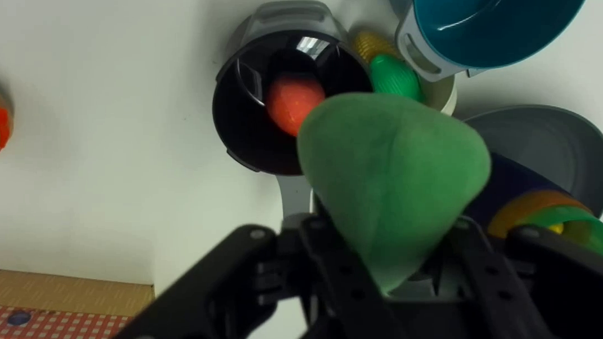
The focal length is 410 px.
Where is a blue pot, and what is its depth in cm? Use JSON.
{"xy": [484, 5], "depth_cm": 33.7}
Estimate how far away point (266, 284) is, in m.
0.118
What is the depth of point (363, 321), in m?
0.079
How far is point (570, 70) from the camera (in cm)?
38.0
